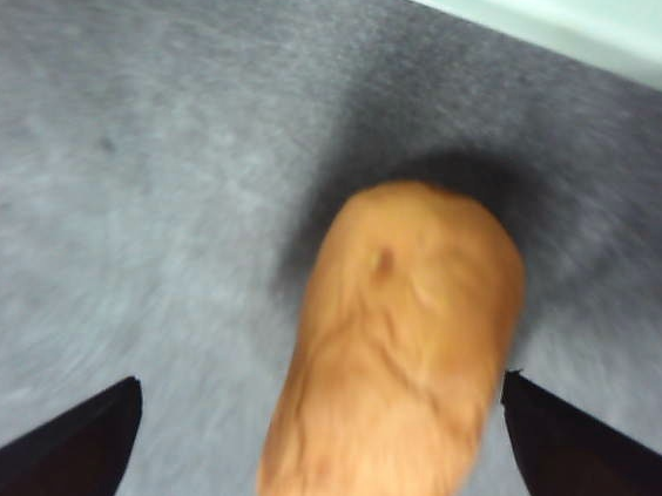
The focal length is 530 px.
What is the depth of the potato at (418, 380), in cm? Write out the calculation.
Physical size ≈ 4.3 cm
Opposite edges: (294, 347), (492, 400)
Size in pixels = √((492 − 294)² + (400 − 347)²) = 205 px
Distance = focal length × physical size / size in pixels = 530 × 4.3 / 205 = 11.1 cm
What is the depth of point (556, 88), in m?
0.13
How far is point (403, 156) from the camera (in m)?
0.14
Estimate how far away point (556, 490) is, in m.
0.10
